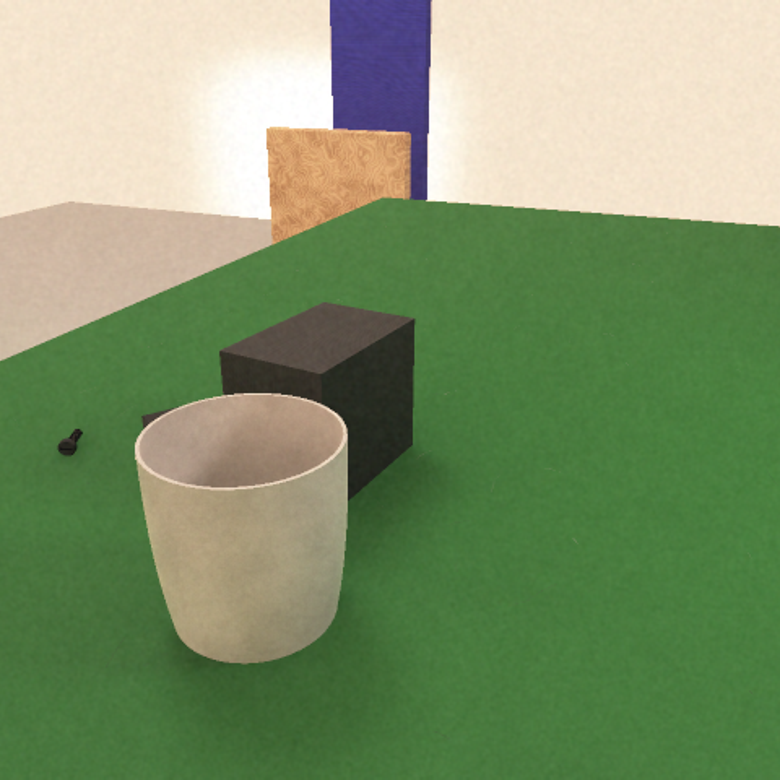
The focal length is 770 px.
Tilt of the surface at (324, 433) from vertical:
0 degrees
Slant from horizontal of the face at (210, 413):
90 degrees
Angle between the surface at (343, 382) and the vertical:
0 degrees
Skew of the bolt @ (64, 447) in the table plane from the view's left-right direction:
88 degrees
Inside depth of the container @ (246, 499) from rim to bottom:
0.08 m
